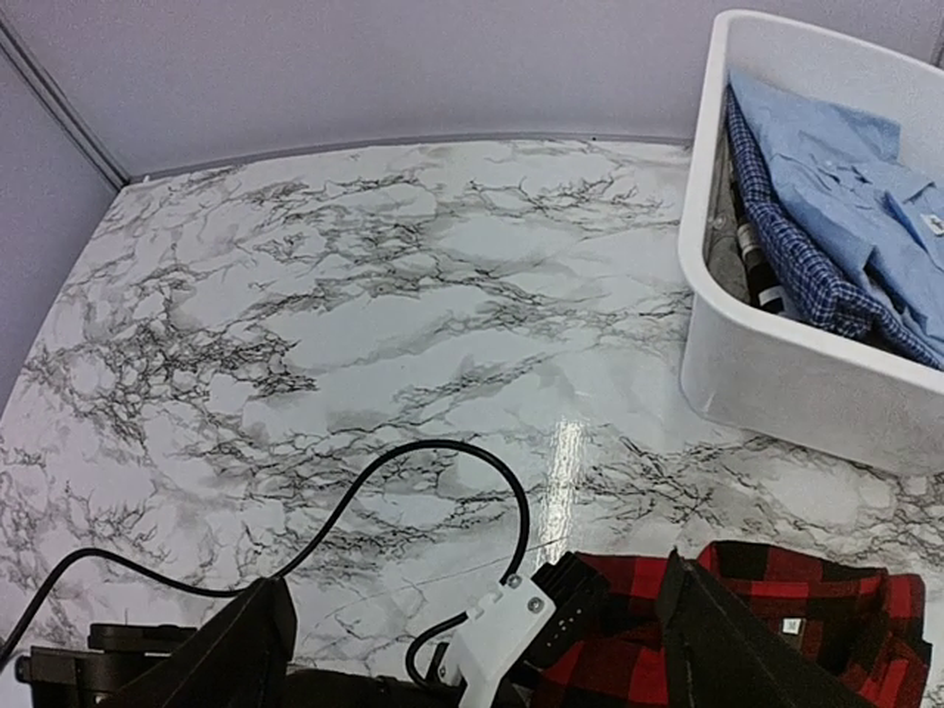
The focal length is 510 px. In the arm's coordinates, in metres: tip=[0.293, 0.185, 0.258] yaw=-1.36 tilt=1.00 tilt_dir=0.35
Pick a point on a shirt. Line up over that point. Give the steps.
Shirt: pixel (857, 618)
Going straight down, the gripper lands at: (523, 614)
Offset right in the image: about 0.205 m
Offset up in the image: about -0.038 m
Image right, in the arm's axes = (cos(yaw), sin(yaw)) = (cos(-1.36), sin(-1.36)) = (0.209, -0.978)
Image up, in the arm's axes = (-sin(yaw), cos(yaw)) = (0.978, 0.209)
Move = offset right * image right + offset up * image up = 0.205 * (0.209, -0.978) + (-0.038) * (0.978, 0.209) = (0.006, -0.208) m
New position = tip + move = (0.293, 0.185) + (0.006, -0.208) = (0.299, -0.023) m
Distance to move = sqrt(0.006^2 + (-0.208)^2) = 0.208 m
Already lined up (within 0.02 m)? 0.208 >= 0.02, so no
